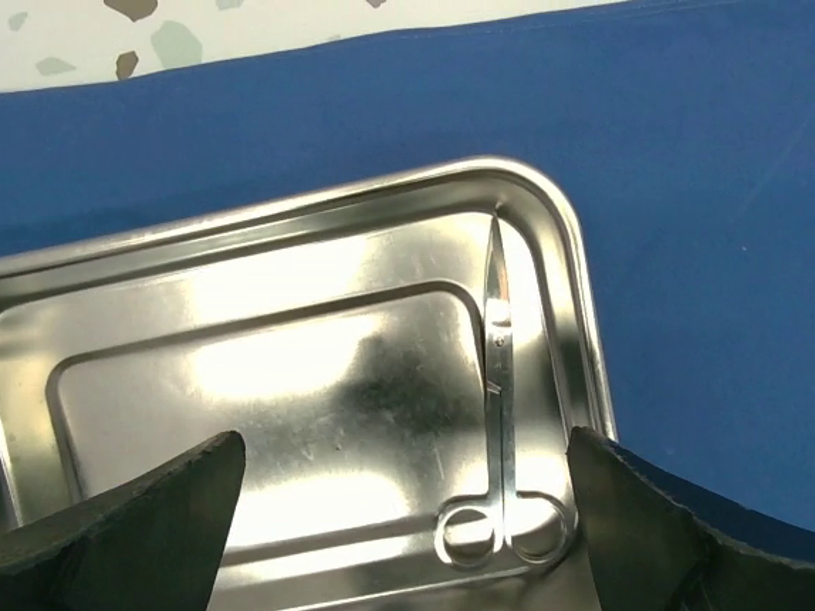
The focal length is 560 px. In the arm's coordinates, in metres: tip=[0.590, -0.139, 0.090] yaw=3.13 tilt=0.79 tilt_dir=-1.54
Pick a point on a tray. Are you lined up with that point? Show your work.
Tray: pixel (310, 323)
Where the gripper would land if lowered straight down: (422, 400)
Error right in the picture ≈ -0.044 m
Error up in the picture ≈ 0.029 m
Picture right, in the arm's axes = (cos(yaw), sin(yaw)) = (cos(3.13), sin(3.13)) = (-1.000, 0.012)
Picture up, in the arm's axes = (-sin(yaw), cos(yaw)) = (-0.012, -1.000)
Move = error right × picture right + error up × picture up = -0.044 × (-1.000, 0.012) + 0.029 × (-0.012, -1.000) = (0.044, -0.030) m
Target = tip + move = (0.590, -0.139) + (0.044, -0.030) = (0.634, -0.169) m
Distance to move = √(0.044² + (-0.030)²) = 0.053 m
Lined up (within 0.02 m)? 0.053 ≥ 0.02, so no
